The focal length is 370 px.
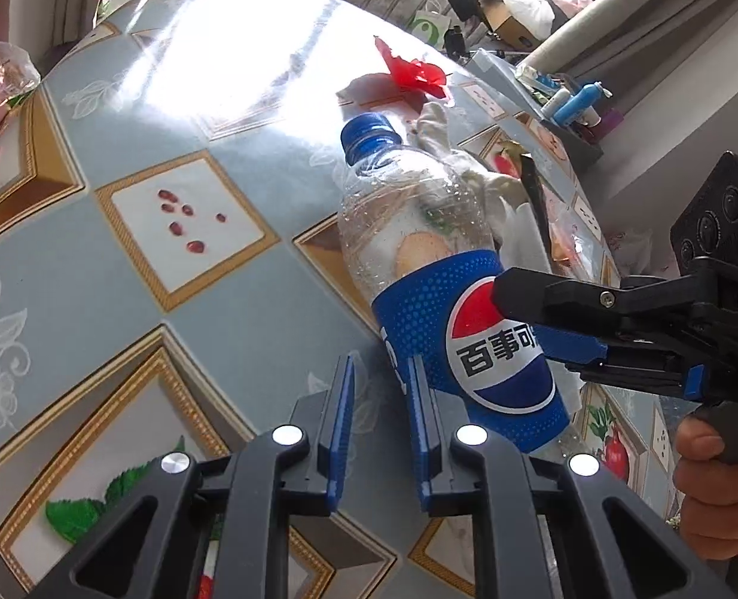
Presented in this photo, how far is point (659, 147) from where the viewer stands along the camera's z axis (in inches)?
38.48

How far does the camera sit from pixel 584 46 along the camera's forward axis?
3.135 feet

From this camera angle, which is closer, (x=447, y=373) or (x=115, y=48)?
(x=447, y=373)

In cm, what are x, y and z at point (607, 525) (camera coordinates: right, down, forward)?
(4.3, 4.3, 4.7)

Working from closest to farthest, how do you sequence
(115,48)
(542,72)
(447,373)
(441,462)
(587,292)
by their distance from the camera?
1. (441,462)
2. (587,292)
3. (447,373)
4. (115,48)
5. (542,72)

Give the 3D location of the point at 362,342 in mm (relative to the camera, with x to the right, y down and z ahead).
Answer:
(-3, 20, 170)

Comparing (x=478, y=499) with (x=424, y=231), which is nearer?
(x=478, y=499)

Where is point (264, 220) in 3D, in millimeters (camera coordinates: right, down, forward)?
(-51, -38, 172)

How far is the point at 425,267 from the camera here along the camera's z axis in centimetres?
13.8

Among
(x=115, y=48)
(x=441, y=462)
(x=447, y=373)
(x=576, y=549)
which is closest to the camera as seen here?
(x=576, y=549)

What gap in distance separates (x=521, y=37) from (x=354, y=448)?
1.68 meters

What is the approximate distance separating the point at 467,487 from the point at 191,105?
22.7 centimetres

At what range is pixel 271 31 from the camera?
0.26 meters

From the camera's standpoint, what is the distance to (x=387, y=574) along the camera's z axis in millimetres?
123

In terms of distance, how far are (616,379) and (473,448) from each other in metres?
0.14

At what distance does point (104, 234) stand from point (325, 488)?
0.442 ft

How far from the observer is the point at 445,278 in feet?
0.44

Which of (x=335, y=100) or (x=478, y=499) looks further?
(x=335, y=100)

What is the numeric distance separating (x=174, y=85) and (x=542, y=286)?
0.758ft

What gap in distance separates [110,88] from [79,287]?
5.17 inches

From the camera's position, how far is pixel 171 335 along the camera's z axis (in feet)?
0.41

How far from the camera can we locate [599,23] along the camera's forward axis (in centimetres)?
84.2

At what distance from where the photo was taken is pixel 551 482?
0.218 feet
